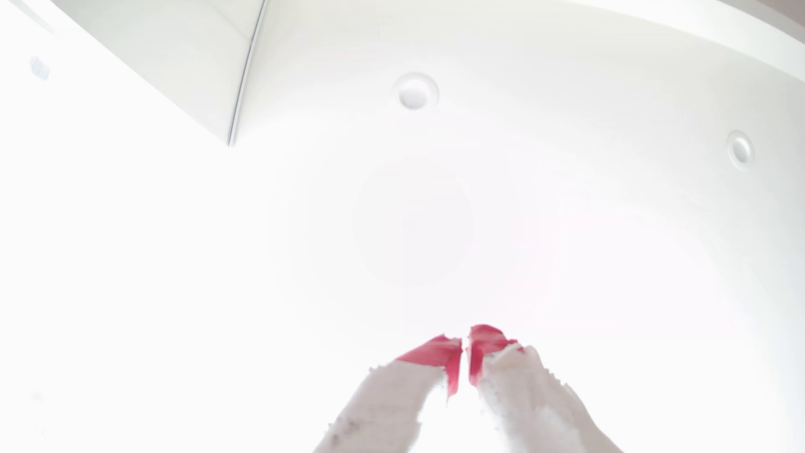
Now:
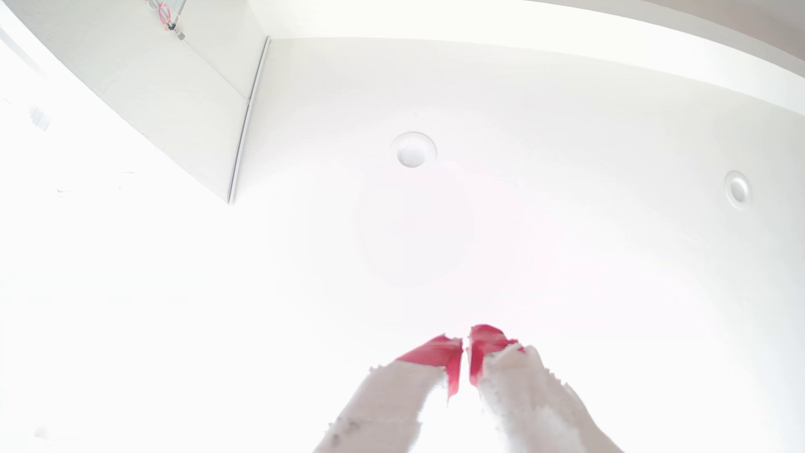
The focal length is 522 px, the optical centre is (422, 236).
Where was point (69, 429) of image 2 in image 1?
[64, 381]
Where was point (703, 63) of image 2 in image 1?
[708, 23]
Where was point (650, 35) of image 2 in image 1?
out of view
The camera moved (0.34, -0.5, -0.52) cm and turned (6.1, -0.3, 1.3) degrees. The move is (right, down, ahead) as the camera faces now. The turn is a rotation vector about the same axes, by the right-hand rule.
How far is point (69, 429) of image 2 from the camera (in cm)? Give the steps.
Match in image 1: (64, 381)
Lens distortion: too large to triangulate
Depth by eye ~ 84.6 cm
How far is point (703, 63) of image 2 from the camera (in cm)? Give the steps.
Match in image 1: (708, 23)
Lens distortion: too large to triangulate
Depth by eye ~ 82.1 cm
